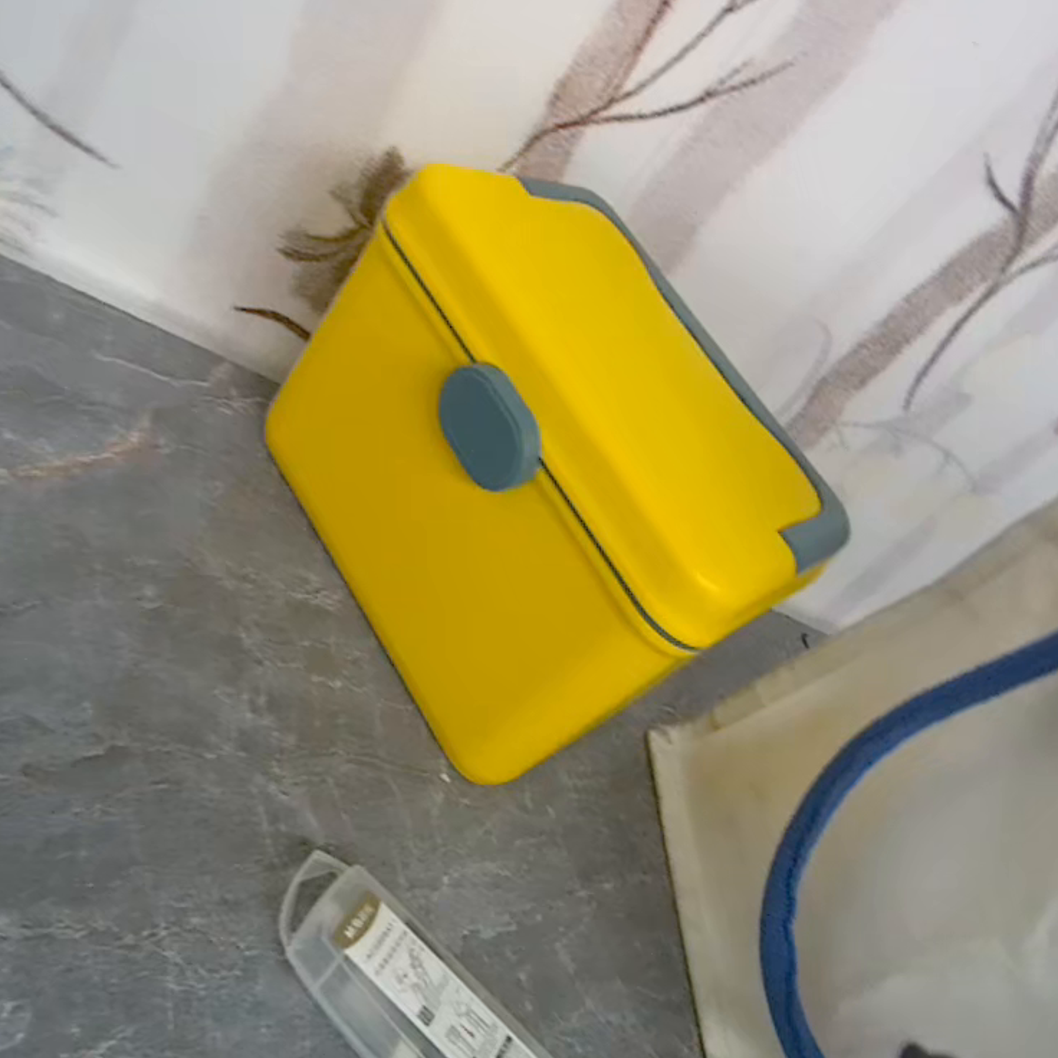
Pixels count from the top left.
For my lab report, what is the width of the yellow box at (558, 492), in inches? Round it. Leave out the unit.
7

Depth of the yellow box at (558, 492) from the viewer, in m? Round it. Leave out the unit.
0.35

